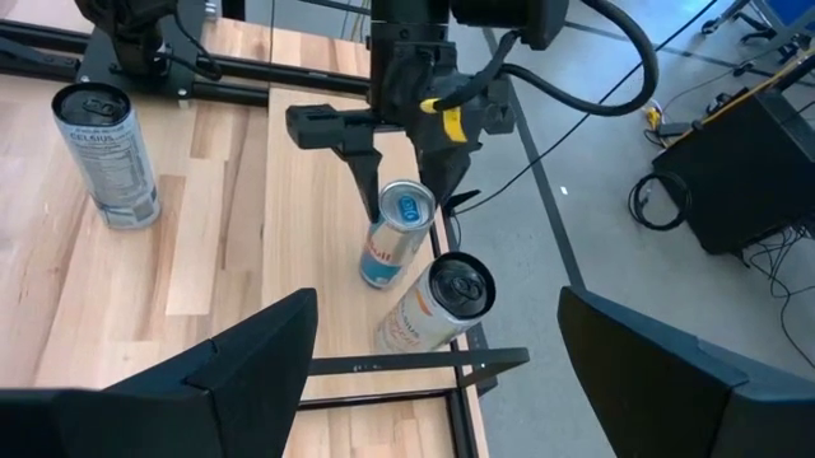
how much sideways and how much vertical for the gripper to target the can at 94,113
(a) left 27 cm and up 3 cm
(b) left 27 cm and down 3 cm
(c) right 27 cm and down 3 cm
(d) right 27 cm and up 3 cm
=> a
how far ahead along the gripper direction is the can at 94,113
(a) 15 cm
(b) 8 cm
(c) 5 cm
(d) 25 cm
=> d
Distance the end effector must still advance to draw even with the canned beverage at 397,233?
(a) 11 cm
(b) 5 cm
(c) 3 cm
(d) 24 cm
=> d
Gripper needs to go left or right to reach the canned beverage at 397,233?
(a) left
(b) right
=> a
